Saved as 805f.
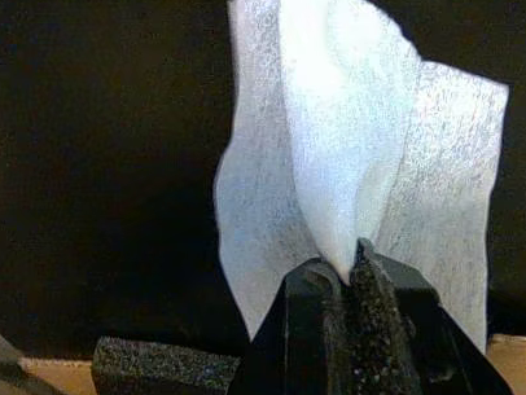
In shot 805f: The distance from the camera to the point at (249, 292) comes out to 5 in.
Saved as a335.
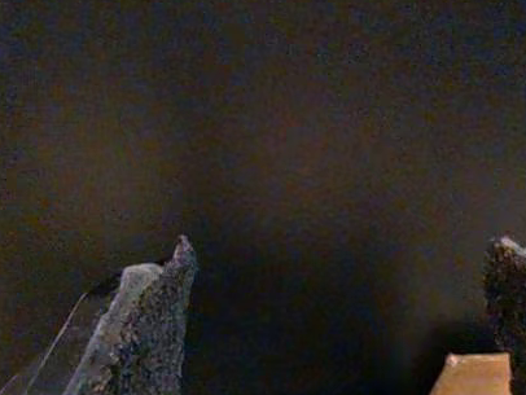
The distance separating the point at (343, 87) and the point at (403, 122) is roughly 1 in.
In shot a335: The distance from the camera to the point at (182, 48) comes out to 8 in.
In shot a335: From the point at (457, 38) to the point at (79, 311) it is 6 in.
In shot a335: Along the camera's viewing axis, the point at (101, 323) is 3 in out.
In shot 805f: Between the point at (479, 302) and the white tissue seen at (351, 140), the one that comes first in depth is the white tissue seen at (351, 140).
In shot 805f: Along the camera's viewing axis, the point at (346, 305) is 3 in out.
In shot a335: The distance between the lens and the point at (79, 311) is 3 in.
